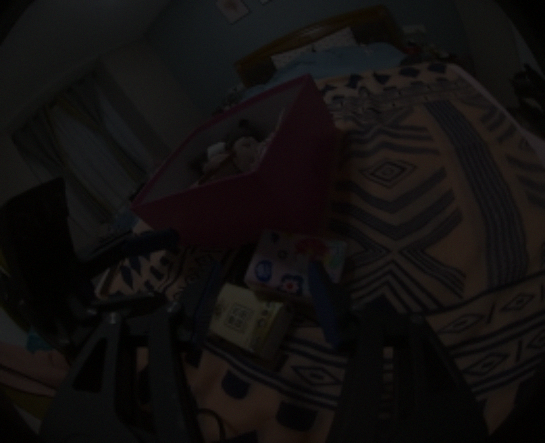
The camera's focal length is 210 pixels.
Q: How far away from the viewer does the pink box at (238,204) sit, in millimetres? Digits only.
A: 176
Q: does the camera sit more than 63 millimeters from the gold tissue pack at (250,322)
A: Yes
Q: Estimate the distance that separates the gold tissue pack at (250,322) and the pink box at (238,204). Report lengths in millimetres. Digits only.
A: 99
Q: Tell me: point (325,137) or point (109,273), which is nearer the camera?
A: point (325,137)
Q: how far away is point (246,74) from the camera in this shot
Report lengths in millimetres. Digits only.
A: 2045
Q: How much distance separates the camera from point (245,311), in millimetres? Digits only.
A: 165
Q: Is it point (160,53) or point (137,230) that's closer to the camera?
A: point (137,230)
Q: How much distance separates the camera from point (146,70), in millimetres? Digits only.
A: 1998
